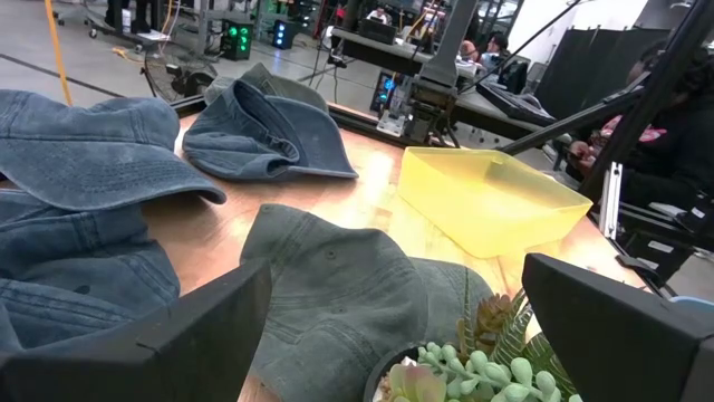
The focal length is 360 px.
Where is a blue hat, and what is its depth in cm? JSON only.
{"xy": [261, 137], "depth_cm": 49.2}
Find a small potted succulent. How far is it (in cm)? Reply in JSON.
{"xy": [502, 369], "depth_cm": 14.5}
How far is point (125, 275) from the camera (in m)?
0.230
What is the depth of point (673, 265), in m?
0.738
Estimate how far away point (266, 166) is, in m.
0.416
